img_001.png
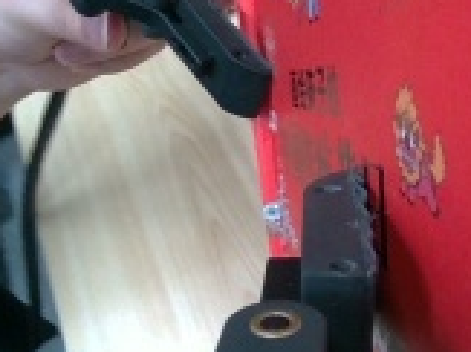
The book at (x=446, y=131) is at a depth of 7 cm.
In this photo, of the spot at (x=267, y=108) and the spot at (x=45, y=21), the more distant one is the spot at (x=45, y=21).
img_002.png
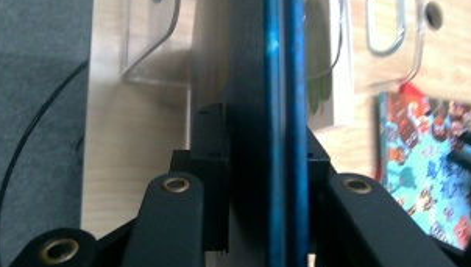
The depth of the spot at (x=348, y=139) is 47 cm.
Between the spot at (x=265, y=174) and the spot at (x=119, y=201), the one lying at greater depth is the spot at (x=119, y=201).
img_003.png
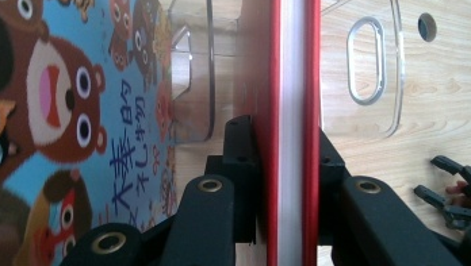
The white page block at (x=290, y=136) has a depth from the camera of 7 cm.
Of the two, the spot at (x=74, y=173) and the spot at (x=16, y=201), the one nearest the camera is the spot at (x=16, y=201).
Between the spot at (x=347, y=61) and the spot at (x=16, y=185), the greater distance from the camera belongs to the spot at (x=347, y=61).
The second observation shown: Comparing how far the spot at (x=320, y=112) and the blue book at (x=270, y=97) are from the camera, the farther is the spot at (x=320, y=112).
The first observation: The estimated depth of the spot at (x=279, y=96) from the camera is 20 cm.
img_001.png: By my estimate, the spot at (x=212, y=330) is 37 cm from the camera.
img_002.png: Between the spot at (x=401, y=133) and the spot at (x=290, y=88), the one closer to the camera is the spot at (x=290, y=88).
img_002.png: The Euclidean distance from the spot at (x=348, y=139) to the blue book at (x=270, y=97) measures 43 cm.
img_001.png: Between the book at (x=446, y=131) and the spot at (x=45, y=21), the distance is 24 cm.
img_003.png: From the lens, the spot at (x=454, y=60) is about 52 cm away.
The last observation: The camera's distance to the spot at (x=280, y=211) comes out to 7 cm.
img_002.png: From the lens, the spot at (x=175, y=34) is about 35 cm away.
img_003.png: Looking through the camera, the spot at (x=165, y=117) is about 27 cm away.
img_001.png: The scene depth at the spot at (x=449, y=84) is 7 cm.
